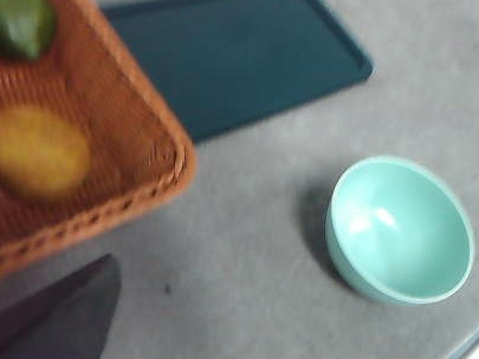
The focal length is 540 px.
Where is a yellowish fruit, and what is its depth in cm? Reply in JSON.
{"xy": [33, 151], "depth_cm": 33.3}
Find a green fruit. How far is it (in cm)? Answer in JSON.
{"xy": [8, 12], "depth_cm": 38.1}
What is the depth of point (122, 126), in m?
0.390
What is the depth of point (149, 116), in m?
0.374
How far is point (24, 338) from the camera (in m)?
0.089
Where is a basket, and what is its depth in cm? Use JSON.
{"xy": [135, 137], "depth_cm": 38.4}
